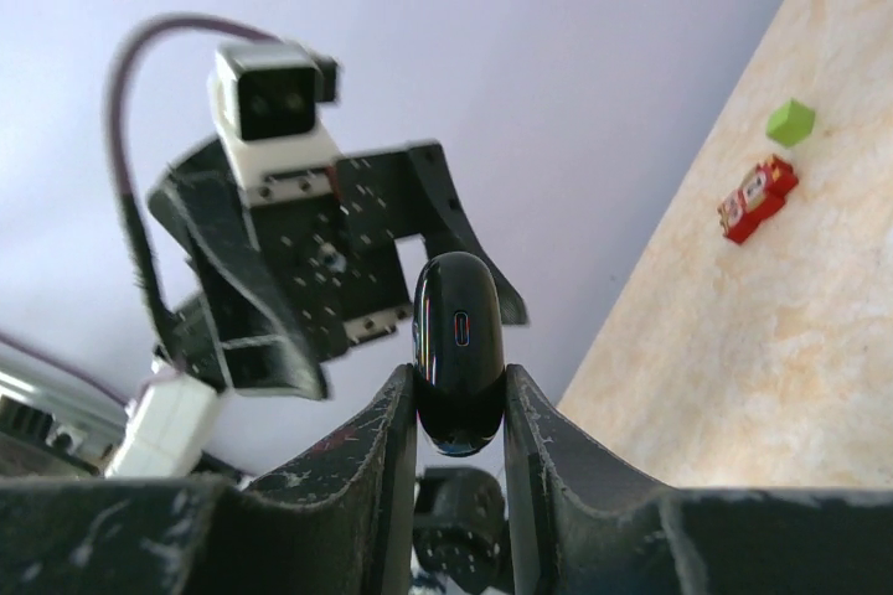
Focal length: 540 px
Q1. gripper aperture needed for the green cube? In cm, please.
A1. 3.4 cm

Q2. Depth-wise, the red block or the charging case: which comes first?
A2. the charging case

